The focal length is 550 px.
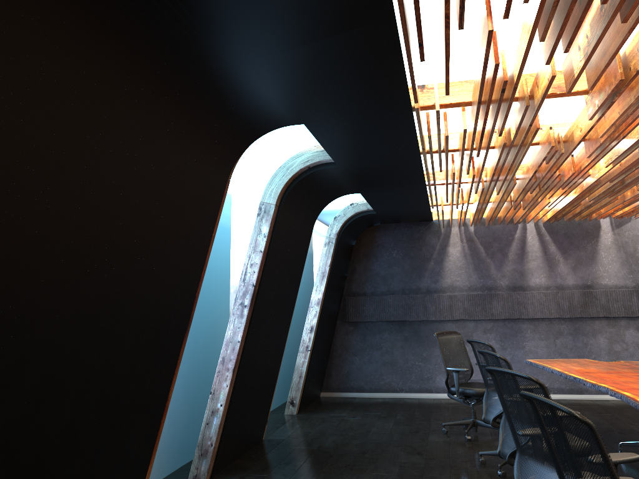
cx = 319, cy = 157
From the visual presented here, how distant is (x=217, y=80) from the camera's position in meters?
3.45

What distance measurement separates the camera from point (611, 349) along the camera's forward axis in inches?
357

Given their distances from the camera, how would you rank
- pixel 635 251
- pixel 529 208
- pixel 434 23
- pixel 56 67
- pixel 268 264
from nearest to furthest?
pixel 56 67 → pixel 434 23 → pixel 268 264 → pixel 529 208 → pixel 635 251

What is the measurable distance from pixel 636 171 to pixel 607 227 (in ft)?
12.7

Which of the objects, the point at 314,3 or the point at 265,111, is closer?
the point at 314,3

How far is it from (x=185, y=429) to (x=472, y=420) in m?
3.51

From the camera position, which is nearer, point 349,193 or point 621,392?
point 621,392

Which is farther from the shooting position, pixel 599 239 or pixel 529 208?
pixel 599 239

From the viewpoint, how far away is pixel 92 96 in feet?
9.00

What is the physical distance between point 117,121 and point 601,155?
443 cm

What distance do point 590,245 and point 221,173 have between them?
7690 millimetres

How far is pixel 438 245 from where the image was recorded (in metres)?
10.1

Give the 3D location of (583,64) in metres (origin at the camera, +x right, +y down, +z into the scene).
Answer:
(1.51, -0.53, 3.13)

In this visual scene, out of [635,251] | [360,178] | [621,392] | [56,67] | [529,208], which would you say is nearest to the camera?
[56,67]

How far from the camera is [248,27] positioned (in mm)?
2883

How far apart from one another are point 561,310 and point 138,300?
8.08 m

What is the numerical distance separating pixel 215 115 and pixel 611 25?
2.50 meters

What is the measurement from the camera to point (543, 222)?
9654 mm

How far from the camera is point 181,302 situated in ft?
13.3

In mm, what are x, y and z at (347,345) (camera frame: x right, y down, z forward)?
(519, 3448, 10012)

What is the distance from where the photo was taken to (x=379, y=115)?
168 inches

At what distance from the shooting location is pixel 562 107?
18.9 feet

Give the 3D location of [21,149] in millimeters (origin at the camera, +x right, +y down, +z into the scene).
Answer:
(-1296, -32, 2381)
